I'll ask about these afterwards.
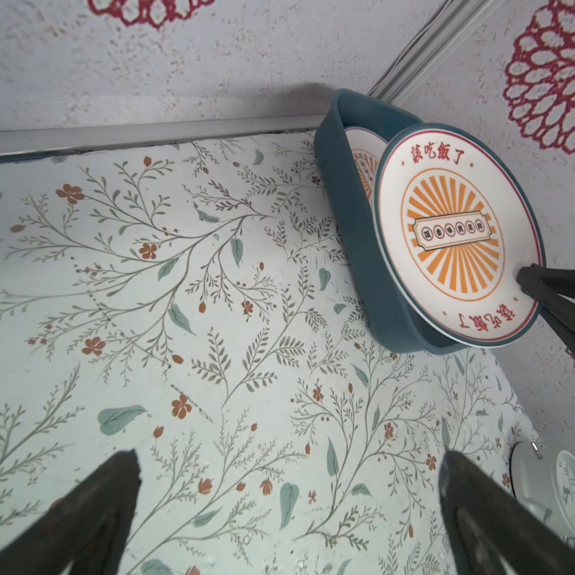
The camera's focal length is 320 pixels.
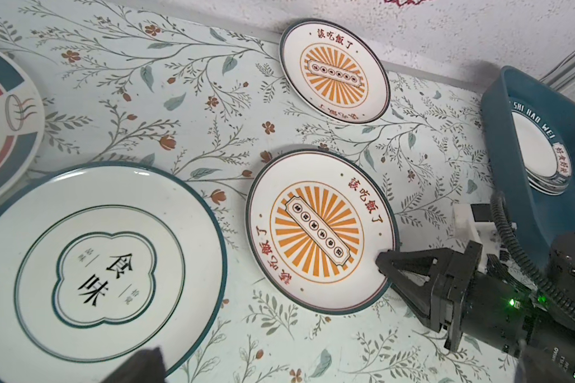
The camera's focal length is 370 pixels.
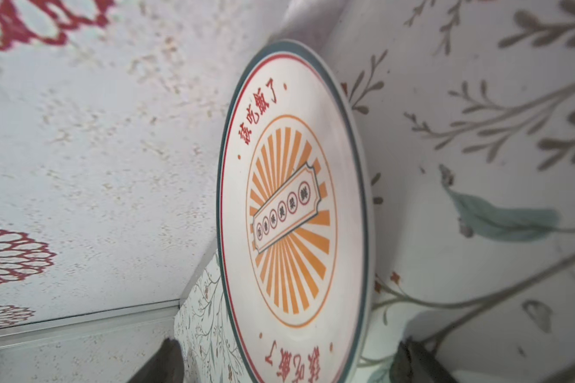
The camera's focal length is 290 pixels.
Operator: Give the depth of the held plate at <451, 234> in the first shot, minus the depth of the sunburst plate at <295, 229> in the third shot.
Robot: 11.4 centimeters
